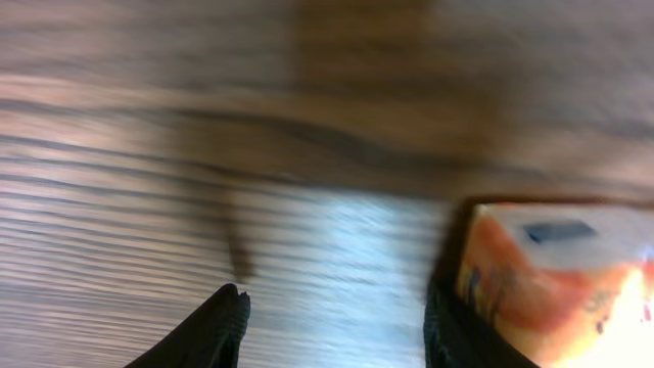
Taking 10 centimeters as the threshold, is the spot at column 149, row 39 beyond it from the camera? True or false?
false

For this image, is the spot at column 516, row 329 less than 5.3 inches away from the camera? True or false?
true

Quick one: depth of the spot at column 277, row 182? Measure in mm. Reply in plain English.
In camera coordinates, the spot at column 277, row 182 has a depth of 82 millimeters.

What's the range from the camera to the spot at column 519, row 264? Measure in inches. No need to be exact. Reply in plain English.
The spot at column 519, row 264 sits 3 inches from the camera.

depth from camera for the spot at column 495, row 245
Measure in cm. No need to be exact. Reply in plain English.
The distance from the camera to the spot at column 495, row 245 is 7 centimeters.

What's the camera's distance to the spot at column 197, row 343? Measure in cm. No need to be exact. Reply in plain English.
Looking through the camera, the spot at column 197, row 343 is about 7 centimeters away.

